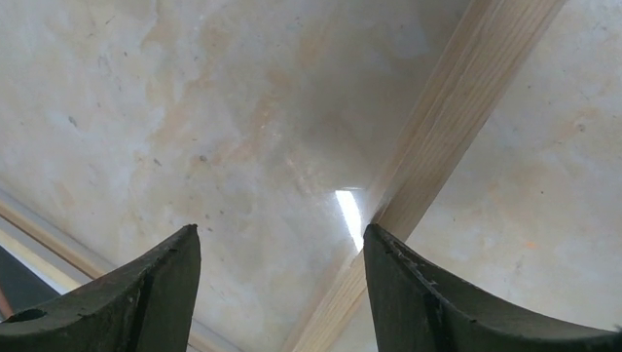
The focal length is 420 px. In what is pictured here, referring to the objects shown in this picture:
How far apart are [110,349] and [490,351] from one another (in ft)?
0.201

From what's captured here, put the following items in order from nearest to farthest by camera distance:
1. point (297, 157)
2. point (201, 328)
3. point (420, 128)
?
1. point (420, 128)
2. point (297, 157)
3. point (201, 328)

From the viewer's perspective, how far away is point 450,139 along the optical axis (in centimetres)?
14.8

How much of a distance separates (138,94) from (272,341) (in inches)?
5.86

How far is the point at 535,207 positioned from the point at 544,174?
0.042ft

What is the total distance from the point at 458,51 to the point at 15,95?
9.18 inches

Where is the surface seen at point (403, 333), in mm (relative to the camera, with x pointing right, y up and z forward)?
(22, -37, 99)

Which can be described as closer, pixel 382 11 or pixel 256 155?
pixel 382 11

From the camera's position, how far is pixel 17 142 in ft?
0.809

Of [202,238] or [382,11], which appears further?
[202,238]

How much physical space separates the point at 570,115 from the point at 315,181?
0.302 ft

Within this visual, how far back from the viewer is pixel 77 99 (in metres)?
0.210

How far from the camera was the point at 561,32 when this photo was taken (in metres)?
0.122

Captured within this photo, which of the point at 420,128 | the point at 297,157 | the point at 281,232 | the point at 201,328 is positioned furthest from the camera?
the point at 201,328

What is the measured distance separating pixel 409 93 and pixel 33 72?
0.194m

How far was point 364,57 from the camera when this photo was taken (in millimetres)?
146

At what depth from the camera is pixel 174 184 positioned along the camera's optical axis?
0.686 feet

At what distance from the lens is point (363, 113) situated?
0.510 ft

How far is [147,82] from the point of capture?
18.8 cm

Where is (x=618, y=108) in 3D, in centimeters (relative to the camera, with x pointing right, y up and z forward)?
(8.9, 2.0, 12.5)

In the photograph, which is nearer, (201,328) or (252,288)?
(252,288)

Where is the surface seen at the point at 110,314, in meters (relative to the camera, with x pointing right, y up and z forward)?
(-0.036, -0.025, 0.073)

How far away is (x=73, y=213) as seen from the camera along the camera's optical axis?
0.255m
